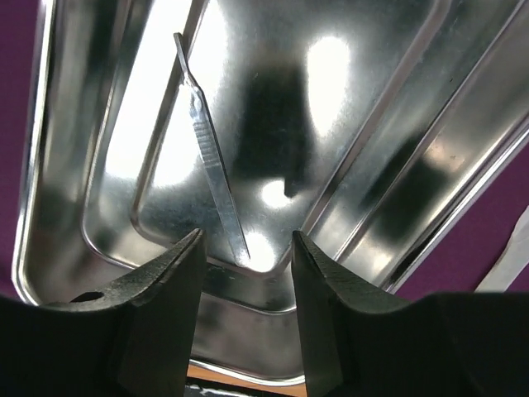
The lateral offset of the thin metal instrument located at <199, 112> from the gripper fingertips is 1 in left.
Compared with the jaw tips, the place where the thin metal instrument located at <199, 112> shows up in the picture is higher.
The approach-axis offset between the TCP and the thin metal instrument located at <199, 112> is 2 in.
